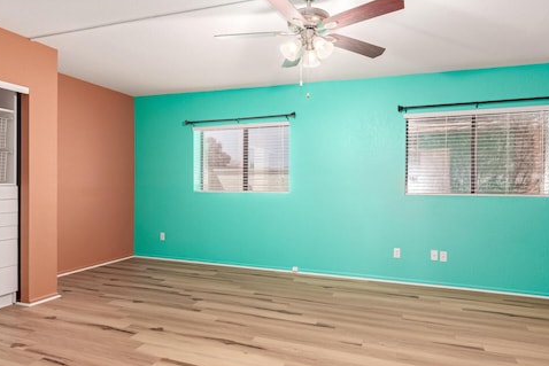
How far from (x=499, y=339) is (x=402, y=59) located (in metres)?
2.66

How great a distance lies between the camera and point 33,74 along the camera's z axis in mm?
3343

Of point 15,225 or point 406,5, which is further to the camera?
point 15,225

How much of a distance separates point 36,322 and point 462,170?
4408 millimetres

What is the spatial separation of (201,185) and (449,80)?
3494mm

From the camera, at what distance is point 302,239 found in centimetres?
466

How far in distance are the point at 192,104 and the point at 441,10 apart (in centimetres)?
356

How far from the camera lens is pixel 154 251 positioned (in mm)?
5448

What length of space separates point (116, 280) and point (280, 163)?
2461mm

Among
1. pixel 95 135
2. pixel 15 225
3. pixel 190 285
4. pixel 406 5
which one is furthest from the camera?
pixel 95 135

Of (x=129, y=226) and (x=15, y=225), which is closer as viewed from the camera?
(x=15, y=225)

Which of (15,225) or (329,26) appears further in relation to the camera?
(15,225)

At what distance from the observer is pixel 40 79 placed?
134 inches

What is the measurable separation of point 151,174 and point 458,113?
4.26m

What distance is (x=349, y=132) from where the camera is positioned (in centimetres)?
445

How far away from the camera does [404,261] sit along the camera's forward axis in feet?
13.9

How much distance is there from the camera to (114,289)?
3.88 m

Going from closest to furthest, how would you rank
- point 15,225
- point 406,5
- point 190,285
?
point 406,5, point 15,225, point 190,285

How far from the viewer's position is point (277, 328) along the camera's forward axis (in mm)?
2904

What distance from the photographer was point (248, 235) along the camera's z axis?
493 cm

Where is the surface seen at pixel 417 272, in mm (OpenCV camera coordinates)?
(1671, 1047, 4191)

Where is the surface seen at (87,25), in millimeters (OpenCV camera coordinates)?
(-1532, -1292, 2953)

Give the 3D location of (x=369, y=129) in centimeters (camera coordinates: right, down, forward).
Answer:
(116, -66, 437)
